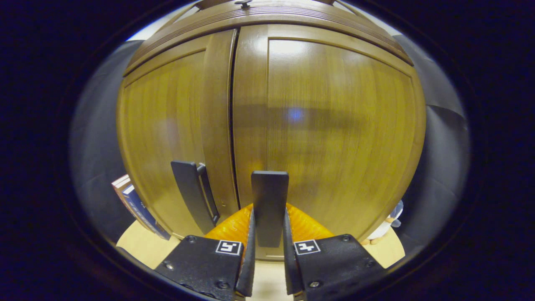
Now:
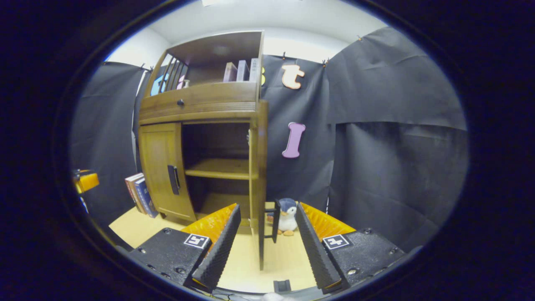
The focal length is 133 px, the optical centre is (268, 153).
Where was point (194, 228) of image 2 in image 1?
on the gripper
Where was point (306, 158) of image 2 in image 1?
hidden
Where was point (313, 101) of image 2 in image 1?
hidden
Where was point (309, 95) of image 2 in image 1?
hidden
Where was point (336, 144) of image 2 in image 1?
hidden
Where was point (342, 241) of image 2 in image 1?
on the gripper
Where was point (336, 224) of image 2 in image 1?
on the gripper
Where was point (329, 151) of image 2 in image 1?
hidden
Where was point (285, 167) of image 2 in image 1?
hidden
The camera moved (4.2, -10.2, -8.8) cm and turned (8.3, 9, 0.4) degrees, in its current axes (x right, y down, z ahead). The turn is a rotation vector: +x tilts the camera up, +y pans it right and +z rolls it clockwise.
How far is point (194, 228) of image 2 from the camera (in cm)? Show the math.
Same point in image 1: it moves with the camera, so can't triangulate
Depth ≈ 8.2 cm
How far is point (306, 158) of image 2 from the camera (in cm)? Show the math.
Same point in image 1: hidden, so can't triangulate
Depth ≈ 80.1 cm
